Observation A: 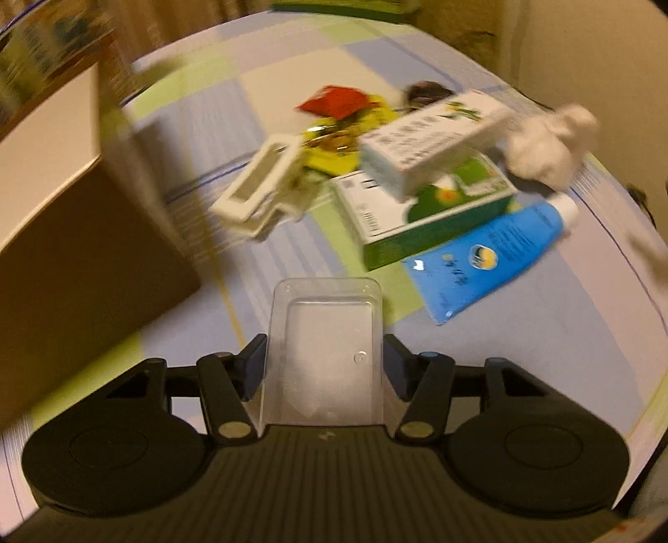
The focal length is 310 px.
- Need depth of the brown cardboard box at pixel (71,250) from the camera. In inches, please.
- 4.3 in
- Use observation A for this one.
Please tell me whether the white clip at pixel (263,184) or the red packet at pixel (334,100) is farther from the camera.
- the red packet
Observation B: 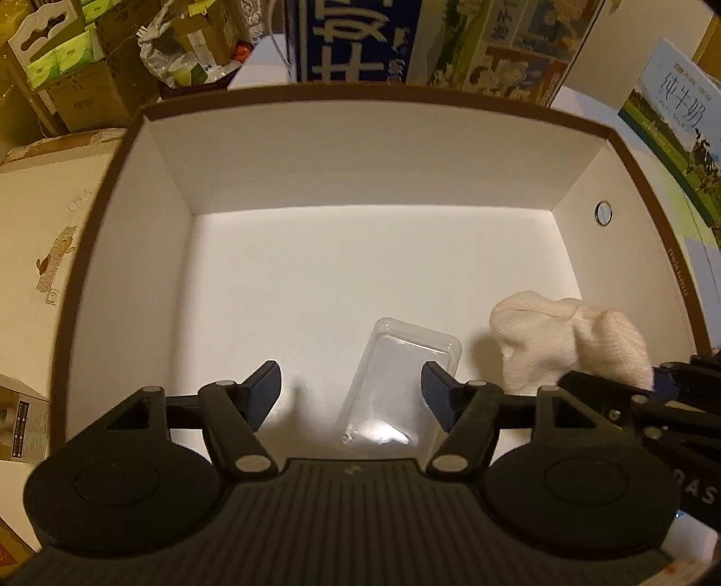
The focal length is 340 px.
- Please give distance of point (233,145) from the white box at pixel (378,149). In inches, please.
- 3.8 in
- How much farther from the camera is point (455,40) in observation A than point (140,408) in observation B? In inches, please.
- 20.6 in
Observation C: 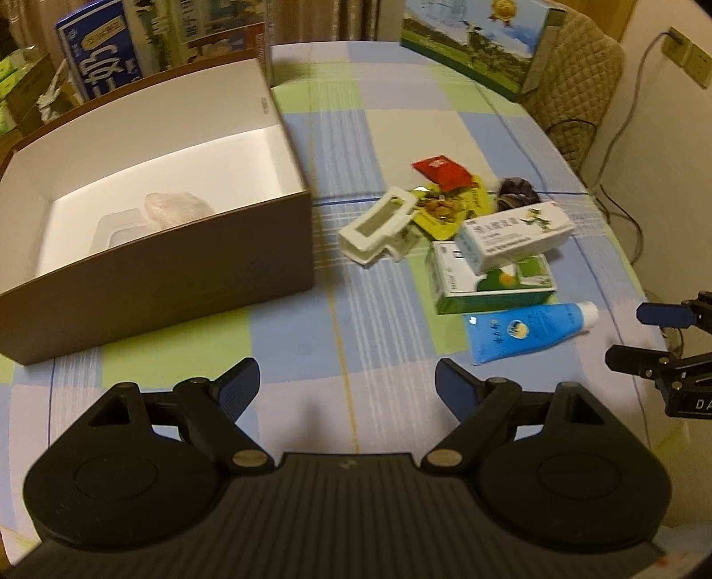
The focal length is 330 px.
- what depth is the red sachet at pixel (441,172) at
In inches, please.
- 13.0 in
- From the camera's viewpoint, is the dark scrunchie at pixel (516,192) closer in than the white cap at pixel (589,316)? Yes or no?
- no
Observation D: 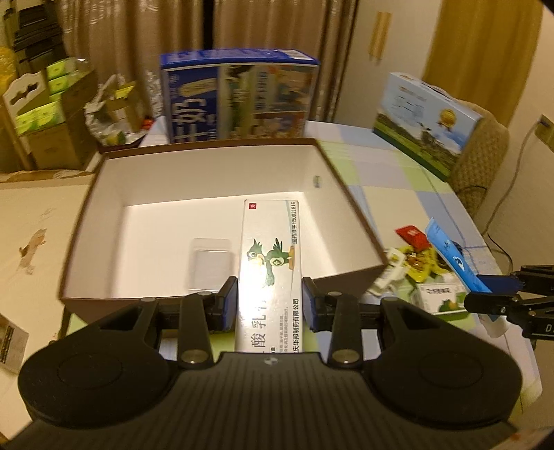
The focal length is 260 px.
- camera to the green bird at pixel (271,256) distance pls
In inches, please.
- 6.1 in
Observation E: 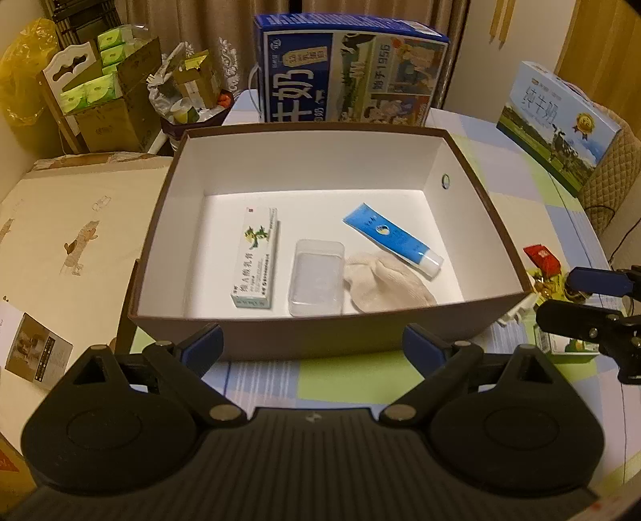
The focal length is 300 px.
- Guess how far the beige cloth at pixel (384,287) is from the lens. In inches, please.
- 11.6 in
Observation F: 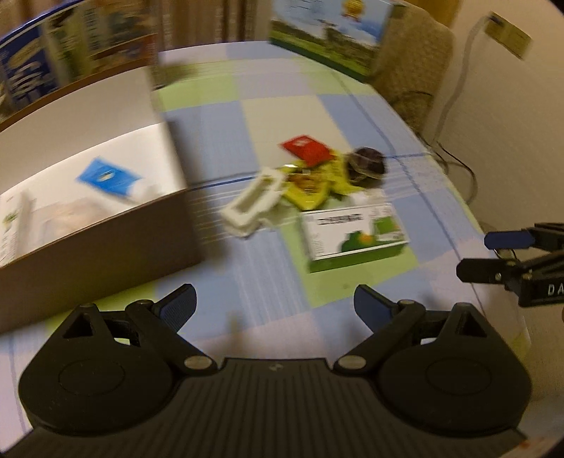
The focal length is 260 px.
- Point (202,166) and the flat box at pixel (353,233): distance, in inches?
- 7.9 in
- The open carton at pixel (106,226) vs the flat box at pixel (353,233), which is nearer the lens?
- the open carton
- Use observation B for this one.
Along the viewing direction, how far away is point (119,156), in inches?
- 5.6 in
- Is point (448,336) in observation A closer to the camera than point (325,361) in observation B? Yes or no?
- yes
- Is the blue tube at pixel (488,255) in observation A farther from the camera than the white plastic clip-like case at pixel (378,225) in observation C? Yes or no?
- no
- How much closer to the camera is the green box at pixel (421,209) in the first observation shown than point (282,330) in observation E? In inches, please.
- 1.5 in
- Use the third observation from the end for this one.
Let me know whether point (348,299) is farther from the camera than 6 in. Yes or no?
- no
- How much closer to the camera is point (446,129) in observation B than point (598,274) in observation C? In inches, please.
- 4.3 in
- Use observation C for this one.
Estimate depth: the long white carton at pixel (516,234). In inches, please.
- 10.0 in
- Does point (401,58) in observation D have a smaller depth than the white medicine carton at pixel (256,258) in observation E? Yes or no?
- no
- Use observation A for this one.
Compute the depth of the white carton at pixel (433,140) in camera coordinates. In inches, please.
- 6.5 in
